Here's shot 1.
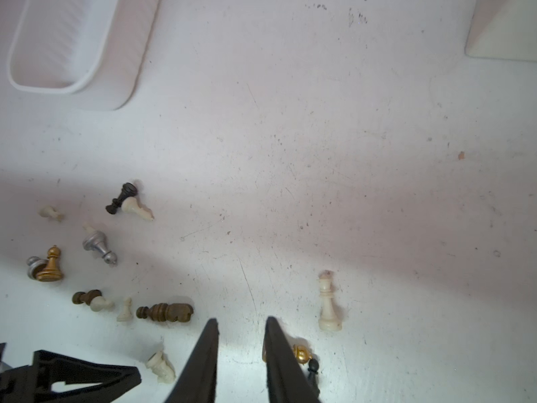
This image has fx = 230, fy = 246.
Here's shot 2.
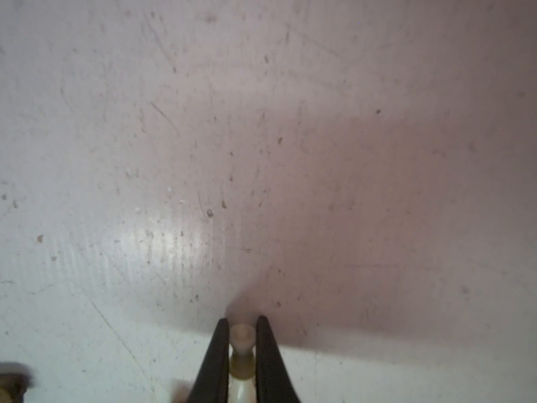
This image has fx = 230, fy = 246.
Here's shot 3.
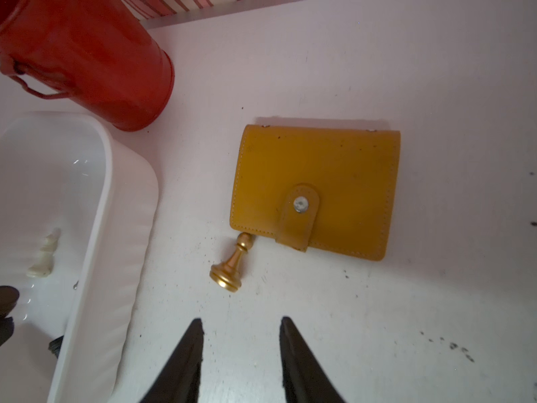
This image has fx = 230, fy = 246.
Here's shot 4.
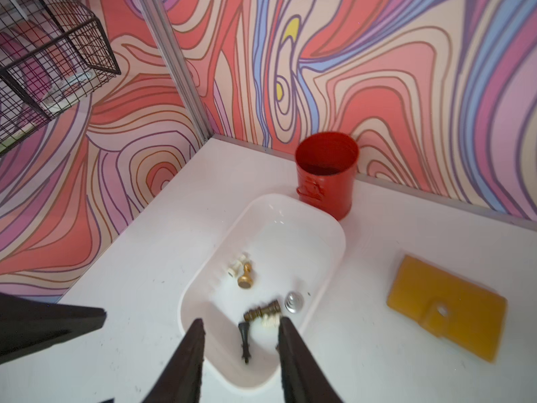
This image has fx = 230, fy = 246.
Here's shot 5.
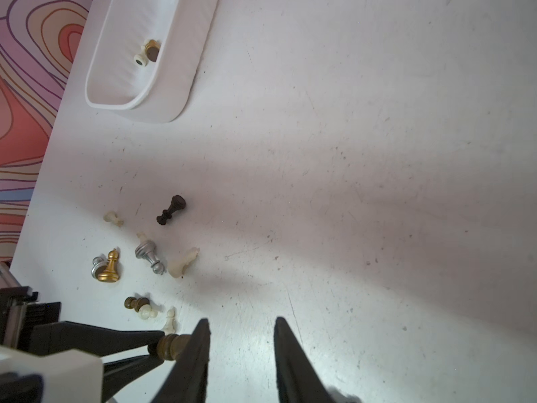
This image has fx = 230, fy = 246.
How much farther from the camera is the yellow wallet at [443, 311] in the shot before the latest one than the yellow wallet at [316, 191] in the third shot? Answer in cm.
14.9

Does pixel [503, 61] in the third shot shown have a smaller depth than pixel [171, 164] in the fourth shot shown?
yes

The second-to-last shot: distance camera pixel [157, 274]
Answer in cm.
41.9

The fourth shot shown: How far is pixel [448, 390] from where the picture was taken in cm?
27.6

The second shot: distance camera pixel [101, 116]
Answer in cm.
7.2

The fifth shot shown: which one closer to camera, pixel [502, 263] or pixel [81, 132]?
pixel [502, 263]

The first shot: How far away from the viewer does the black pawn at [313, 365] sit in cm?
20.2

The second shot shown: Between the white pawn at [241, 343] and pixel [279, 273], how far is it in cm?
3.0

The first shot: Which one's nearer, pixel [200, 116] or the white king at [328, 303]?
white king at [328, 303]

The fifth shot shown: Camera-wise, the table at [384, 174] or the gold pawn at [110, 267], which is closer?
table

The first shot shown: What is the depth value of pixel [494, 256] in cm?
20.1

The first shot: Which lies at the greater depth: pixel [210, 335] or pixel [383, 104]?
pixel [383, 104]

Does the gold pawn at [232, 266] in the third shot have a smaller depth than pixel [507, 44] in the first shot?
yes

